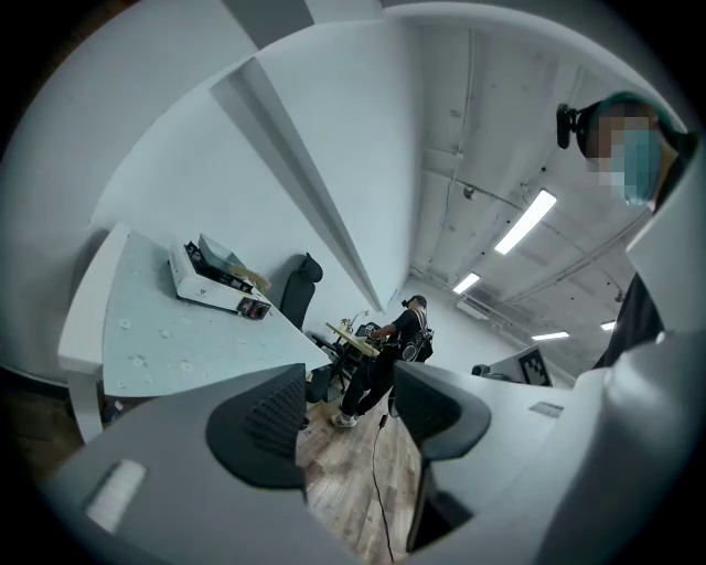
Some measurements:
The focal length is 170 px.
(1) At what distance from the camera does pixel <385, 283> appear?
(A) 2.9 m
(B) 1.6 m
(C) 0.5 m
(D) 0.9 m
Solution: A
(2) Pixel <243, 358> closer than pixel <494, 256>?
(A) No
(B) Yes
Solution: B
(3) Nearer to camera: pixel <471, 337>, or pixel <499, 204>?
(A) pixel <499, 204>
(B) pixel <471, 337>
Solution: A
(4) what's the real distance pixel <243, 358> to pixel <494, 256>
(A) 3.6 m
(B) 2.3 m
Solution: A
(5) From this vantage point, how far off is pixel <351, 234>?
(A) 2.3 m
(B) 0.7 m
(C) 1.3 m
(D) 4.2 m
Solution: C
